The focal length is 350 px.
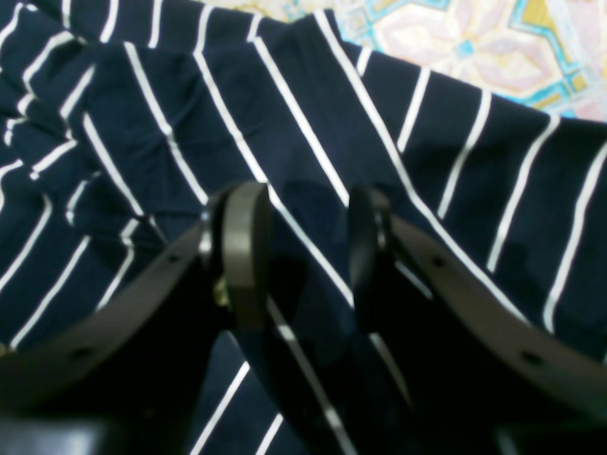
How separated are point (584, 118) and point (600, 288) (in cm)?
7.3

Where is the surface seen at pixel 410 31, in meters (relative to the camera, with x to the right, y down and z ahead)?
(0.048, -0.089, 0.157)

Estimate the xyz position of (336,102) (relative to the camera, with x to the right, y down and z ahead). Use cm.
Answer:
(1.5, -5.6, 15.6)

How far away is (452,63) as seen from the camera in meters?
0.15

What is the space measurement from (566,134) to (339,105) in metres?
0.10

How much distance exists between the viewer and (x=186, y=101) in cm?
16.4

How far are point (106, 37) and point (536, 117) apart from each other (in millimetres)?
205

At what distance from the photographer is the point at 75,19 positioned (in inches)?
6.87

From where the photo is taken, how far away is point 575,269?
0.15 meters

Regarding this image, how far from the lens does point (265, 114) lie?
0.528 ft

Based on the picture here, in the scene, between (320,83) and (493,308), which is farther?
(320,83)

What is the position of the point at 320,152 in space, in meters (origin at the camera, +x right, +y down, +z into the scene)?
(0.007, -0.034, 0.156)

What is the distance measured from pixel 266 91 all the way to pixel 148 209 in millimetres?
78

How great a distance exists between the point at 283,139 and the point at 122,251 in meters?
0.09

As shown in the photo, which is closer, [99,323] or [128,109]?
[99,323]

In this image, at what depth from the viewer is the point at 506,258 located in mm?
151

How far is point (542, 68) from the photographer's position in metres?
0.15

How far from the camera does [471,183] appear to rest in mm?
153

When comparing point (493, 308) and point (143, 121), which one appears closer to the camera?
point (493, 308)

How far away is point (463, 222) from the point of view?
15.3 centimetres

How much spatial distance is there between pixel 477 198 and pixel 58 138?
0.20 meters
